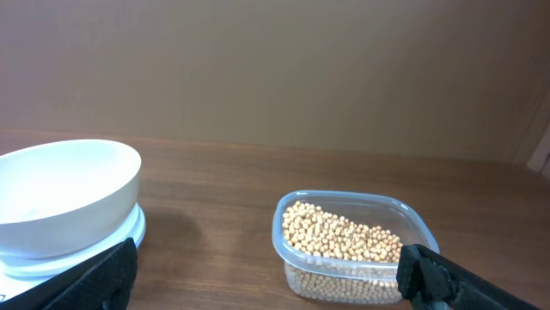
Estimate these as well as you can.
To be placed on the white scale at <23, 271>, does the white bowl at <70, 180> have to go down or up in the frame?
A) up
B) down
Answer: B) down
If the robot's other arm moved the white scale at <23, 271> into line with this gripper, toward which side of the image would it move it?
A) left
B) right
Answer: B) right
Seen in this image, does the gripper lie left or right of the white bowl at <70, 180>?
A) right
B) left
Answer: A) right
